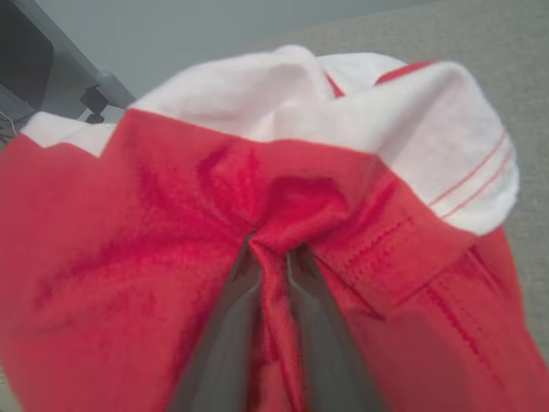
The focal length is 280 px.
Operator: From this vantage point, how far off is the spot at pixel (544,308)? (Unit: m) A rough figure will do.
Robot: 0.10 m.
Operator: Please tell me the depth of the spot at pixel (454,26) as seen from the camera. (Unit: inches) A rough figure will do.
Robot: 8 in.
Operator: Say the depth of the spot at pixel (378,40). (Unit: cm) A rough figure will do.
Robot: 21 cm.
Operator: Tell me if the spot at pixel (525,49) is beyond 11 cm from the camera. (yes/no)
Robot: Yes.
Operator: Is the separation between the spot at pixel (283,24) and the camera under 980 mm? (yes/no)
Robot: Yes.
